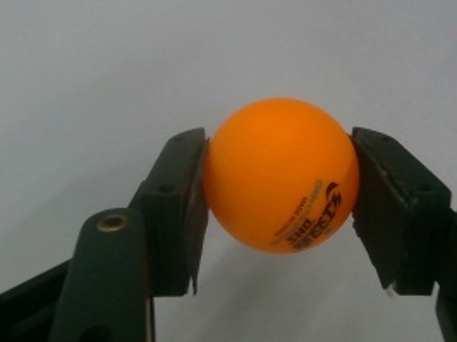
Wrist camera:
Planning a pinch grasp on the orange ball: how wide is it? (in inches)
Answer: 1.3
